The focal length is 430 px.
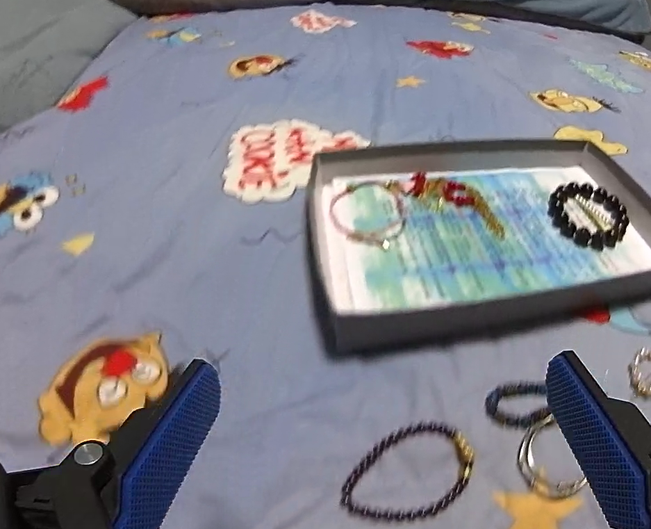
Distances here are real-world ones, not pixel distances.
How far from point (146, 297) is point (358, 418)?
0.578 ft

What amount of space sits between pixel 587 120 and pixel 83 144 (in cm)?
67.5

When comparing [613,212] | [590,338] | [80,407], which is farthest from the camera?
[613,212]

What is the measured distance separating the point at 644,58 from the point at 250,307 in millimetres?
1165

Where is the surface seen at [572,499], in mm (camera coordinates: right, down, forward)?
(126, 129, 176)

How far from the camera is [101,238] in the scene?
0.34m

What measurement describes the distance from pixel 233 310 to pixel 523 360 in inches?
7.70

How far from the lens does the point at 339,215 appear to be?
36.0 centimetres

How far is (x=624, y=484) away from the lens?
0.06 metres

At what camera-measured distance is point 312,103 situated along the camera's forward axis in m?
0.53

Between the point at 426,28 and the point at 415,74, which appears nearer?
the point at 415,74

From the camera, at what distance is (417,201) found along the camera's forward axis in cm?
37.0

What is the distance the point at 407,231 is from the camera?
34.3 cm

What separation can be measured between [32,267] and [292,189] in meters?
0.25

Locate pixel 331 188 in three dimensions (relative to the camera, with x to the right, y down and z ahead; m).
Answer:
(0.005, -0.070, 0.389)

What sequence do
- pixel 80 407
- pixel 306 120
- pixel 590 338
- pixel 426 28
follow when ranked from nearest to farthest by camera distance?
1. pixel 80 407
2. pixel 590 338
3. pixel 306 120
4. pixel 426 28

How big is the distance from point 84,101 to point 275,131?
33.7cm

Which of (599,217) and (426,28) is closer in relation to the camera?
(599,217)

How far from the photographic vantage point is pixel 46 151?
0.44m

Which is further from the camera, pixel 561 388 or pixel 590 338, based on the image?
pixel 590 338

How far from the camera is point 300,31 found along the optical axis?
785 mm

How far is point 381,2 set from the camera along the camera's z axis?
1.00m

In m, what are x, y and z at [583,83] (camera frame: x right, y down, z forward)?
(0.451, -0.322, 0.610)
